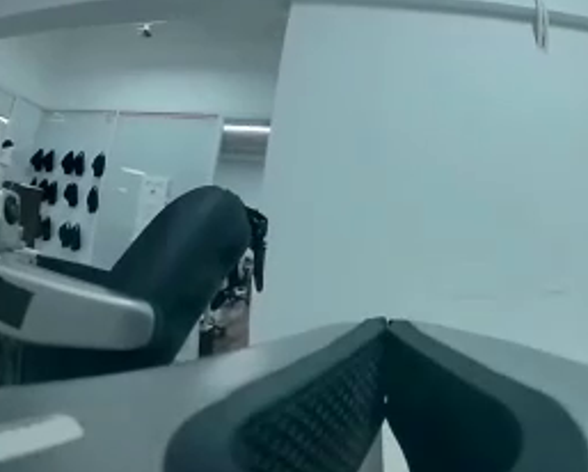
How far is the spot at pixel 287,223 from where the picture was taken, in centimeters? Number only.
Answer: 111.9
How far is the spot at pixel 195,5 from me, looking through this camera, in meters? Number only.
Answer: 1.273
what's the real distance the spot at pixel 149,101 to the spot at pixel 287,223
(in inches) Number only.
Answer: 111.3
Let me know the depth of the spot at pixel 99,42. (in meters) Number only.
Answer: 3.374
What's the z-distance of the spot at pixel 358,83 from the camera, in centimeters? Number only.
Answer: 108.7
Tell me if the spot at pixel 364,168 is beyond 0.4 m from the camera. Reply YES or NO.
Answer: YES
